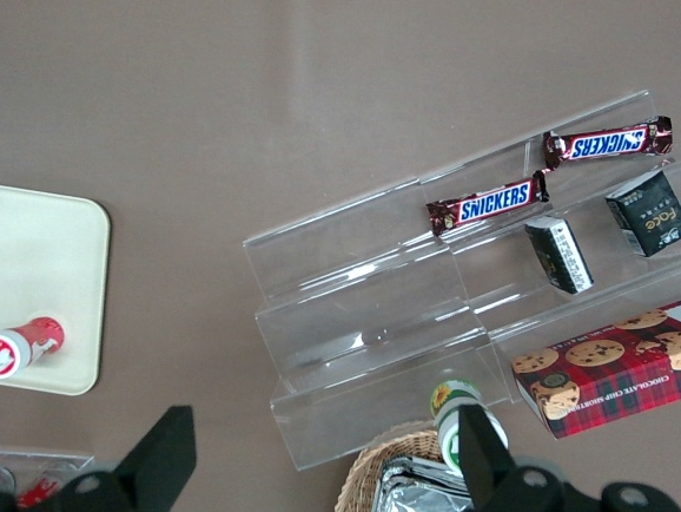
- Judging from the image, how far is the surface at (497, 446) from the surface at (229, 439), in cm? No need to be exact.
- 58 centimetres
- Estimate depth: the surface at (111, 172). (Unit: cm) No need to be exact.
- 59 centimetres
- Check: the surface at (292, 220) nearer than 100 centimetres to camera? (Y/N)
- Y
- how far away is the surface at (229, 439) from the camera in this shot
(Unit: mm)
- 631 millimetres
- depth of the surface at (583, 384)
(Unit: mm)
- 379 millimetres
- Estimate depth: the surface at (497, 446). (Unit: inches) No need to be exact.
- 4 inches
